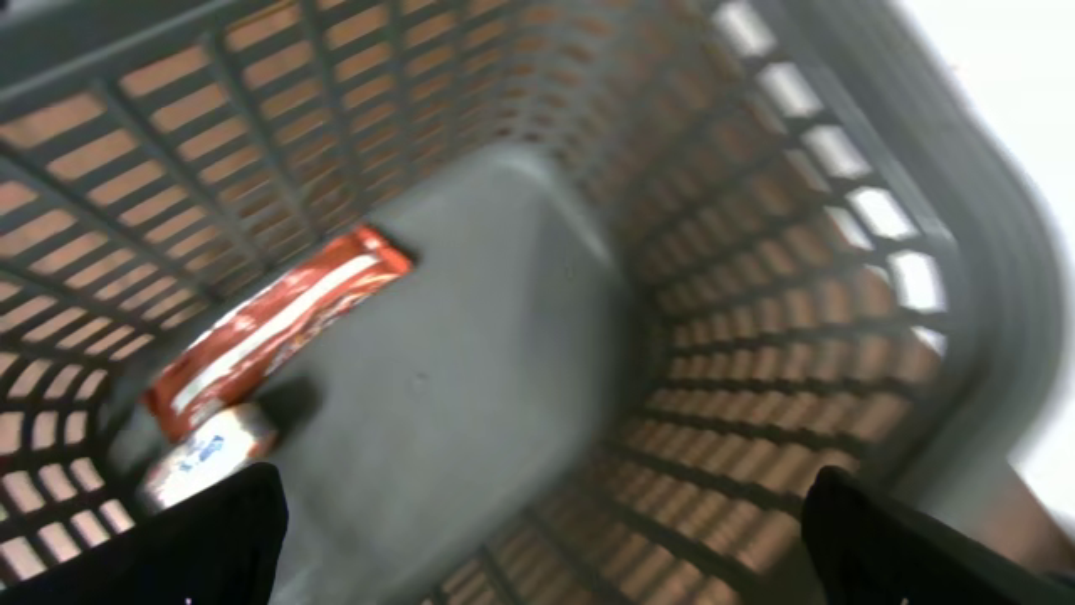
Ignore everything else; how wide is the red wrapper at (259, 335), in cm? Somewhere near 4.4 centimetres.
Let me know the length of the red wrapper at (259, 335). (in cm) I make the red wrapper at (259, 335) about 17.2 centimetres.
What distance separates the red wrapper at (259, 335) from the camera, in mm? Depth: 334 millimetres.
